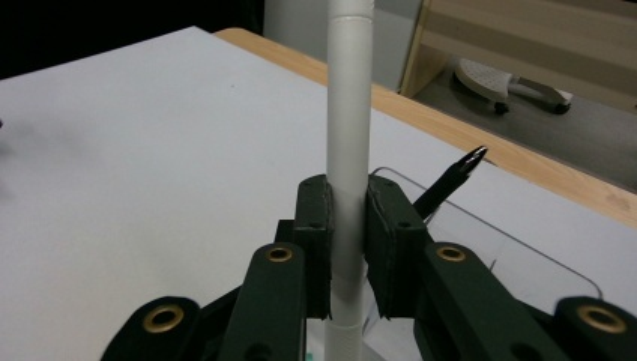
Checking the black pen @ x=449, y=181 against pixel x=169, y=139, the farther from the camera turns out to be pixel x=169, y=139.
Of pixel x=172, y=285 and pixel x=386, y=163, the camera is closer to pixel x=172, y=285.
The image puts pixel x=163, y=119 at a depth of 40.1 centimetres.
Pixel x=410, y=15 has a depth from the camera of 133.3 centimetres.
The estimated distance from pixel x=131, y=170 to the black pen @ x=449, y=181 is 30.8 centimetres.
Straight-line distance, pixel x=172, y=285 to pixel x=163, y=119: 23.1 centimetres.
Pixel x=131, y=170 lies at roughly 33.6 centimetres from the camera.
